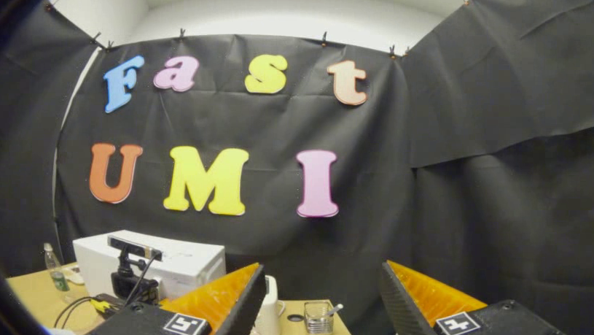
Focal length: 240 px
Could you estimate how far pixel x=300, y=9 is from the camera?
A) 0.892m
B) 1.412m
B)
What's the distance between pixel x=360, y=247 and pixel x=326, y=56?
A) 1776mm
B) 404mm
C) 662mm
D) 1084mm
D)
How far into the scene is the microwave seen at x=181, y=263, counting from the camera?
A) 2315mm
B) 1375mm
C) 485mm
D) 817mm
C)
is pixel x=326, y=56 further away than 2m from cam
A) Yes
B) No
B)
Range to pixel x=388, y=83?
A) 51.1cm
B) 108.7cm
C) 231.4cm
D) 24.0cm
B)
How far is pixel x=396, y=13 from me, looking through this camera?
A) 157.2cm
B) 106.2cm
A)
